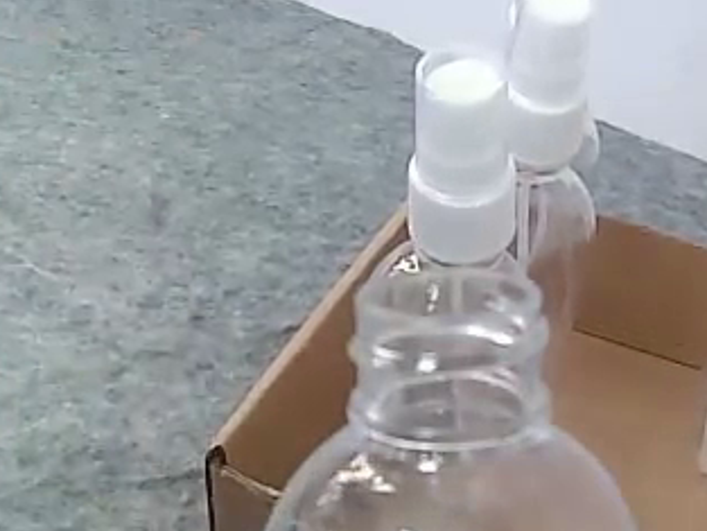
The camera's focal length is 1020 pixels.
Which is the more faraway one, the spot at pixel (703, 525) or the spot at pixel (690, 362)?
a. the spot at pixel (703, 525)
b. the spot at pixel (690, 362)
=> b
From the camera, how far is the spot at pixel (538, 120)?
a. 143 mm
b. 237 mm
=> b
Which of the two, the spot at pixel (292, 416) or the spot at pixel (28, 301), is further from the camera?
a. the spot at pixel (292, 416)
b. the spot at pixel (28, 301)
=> b
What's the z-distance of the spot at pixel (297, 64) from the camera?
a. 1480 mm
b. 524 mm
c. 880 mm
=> b
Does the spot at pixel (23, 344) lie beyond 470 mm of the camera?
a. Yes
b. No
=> b
